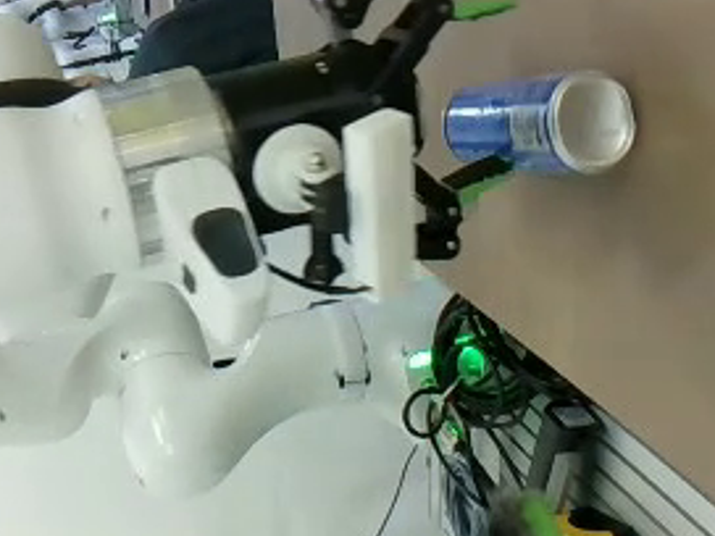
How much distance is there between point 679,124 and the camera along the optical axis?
17.28 inches

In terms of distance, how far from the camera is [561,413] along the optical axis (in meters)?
0.837

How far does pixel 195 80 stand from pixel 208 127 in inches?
1.12

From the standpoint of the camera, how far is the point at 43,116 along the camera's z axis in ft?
1.292

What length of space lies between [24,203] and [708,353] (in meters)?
0.327

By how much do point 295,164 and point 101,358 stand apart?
1.884 feet

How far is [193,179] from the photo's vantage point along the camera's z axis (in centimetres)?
39.5

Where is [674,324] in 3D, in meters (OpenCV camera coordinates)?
(0.164, 0.029, 0.471)

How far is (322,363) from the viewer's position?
0.982 metres

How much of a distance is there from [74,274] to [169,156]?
68mm

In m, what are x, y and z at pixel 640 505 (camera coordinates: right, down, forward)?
(0.246, 0.202, 0.776)

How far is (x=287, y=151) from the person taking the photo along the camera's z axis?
0.396m

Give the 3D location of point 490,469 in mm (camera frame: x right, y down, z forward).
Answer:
(145, 215, 1001)

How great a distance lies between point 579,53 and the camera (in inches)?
20.02

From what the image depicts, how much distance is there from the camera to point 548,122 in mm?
460

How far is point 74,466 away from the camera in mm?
1999

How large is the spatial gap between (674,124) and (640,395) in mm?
156

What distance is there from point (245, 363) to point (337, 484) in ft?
4.460
